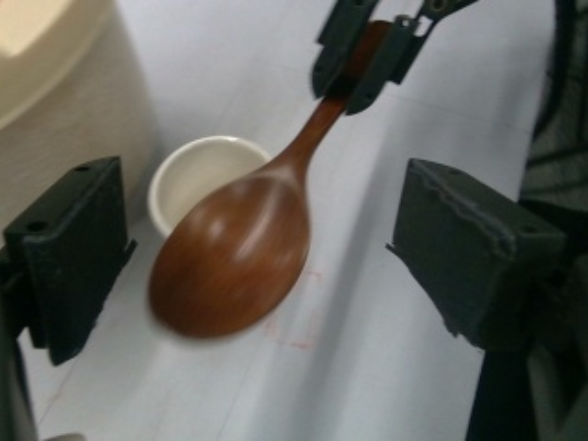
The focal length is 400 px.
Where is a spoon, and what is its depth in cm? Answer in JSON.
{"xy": [230, 260], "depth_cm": 11.7}
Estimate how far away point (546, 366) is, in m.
0.070
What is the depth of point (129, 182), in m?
0.247
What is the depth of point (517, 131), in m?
0.264
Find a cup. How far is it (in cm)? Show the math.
Position in the image: (214, 160)
Edge pixels: (150, 210), (242, 140)
Span in pixels = sqrt((242 - 150)^2 + (210 - 140)^2) = 116 px
True span: about 5.7 cm
Depth = focal length * true span / span in pixels = 400 * 5.7 / 116 = 19.7 cm
